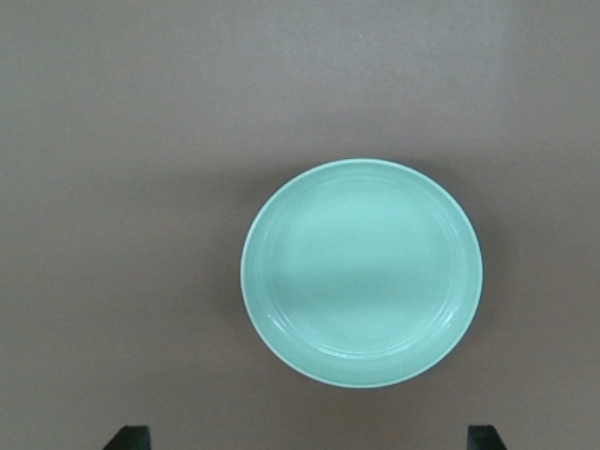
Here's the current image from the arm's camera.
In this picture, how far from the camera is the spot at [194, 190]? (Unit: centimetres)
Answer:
Approximately 45.8 centimetres.
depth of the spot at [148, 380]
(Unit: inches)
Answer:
19.8 inches.
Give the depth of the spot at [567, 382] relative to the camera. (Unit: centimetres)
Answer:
Around 46.7 centimetres.
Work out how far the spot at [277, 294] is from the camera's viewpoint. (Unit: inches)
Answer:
About 18.2 inches from the camera.
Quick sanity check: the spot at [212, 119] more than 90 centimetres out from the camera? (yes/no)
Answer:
No.
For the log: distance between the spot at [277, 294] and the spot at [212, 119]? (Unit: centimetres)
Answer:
15.5 centimetres
